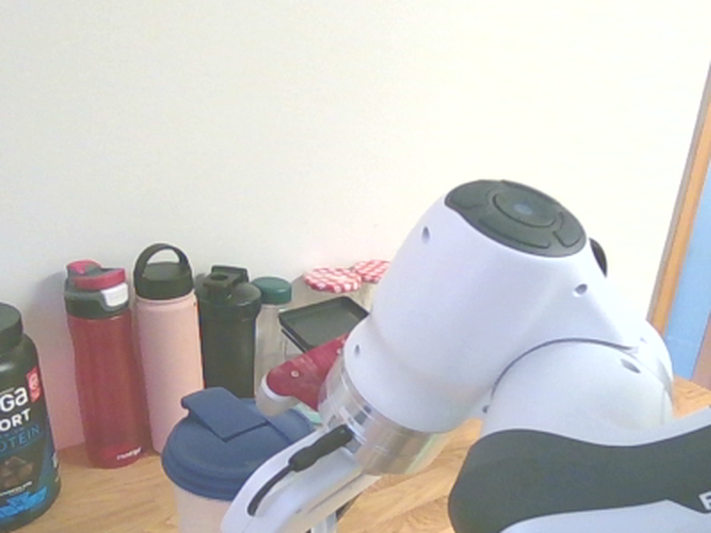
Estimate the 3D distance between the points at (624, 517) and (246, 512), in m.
0.220
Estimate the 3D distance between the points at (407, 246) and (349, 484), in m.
0.176
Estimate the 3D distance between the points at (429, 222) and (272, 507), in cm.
18.2
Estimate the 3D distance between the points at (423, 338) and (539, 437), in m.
0.077
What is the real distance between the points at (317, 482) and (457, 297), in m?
0.144
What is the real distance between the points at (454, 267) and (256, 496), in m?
0.169
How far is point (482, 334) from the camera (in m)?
0.338
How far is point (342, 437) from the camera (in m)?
0.410
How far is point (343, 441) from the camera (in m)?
0.411
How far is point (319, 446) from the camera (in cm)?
39.8
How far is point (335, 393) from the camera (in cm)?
41.1
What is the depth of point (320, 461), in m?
0.412
